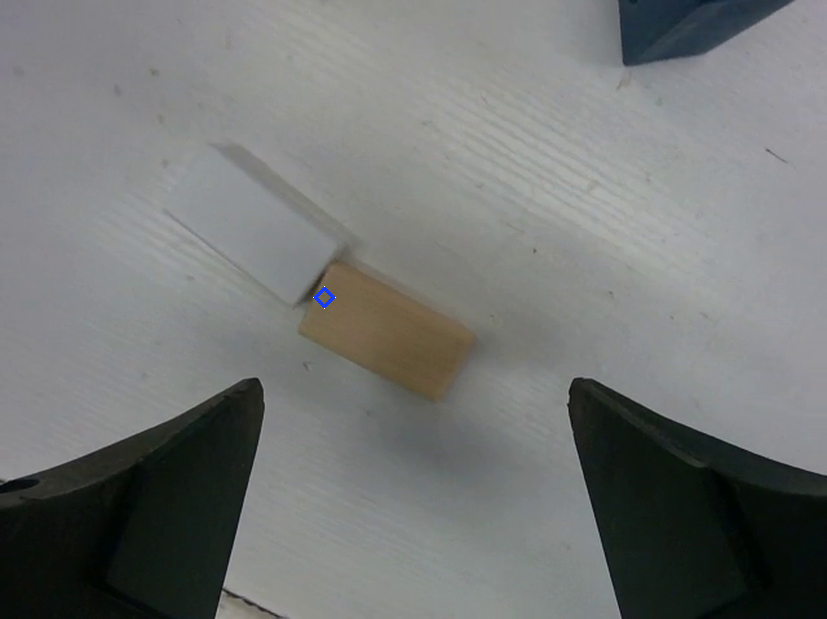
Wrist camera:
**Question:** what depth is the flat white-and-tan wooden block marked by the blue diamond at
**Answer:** 0.181 meters.

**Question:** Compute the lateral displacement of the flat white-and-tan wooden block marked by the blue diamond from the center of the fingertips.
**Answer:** 0.034 meters to the left.

